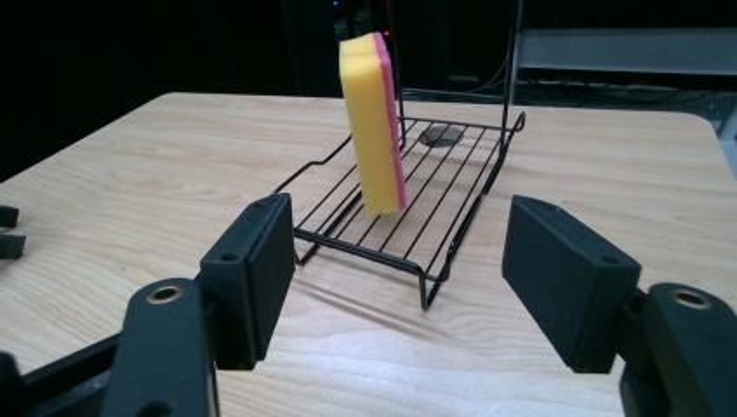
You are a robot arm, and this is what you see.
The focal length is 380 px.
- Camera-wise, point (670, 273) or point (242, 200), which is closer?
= point (670, 273)
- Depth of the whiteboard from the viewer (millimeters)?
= not found
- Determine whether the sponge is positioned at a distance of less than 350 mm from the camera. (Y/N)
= Y
